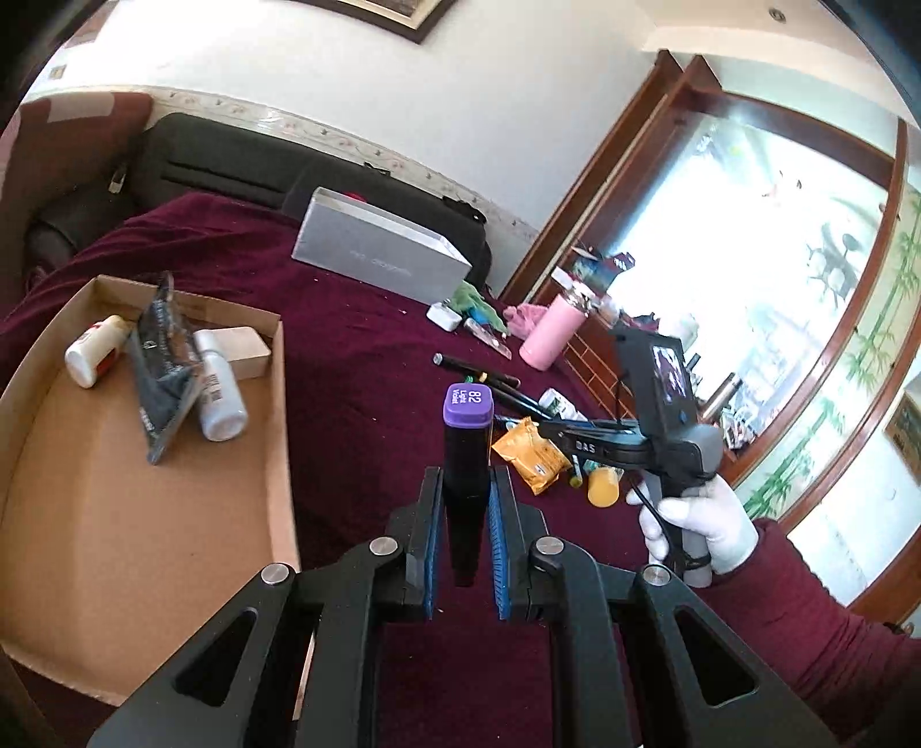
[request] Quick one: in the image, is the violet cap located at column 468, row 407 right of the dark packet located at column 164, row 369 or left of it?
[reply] right
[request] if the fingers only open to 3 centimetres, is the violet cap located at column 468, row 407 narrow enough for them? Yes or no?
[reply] yes
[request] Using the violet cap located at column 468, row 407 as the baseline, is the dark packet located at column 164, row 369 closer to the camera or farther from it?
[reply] farther
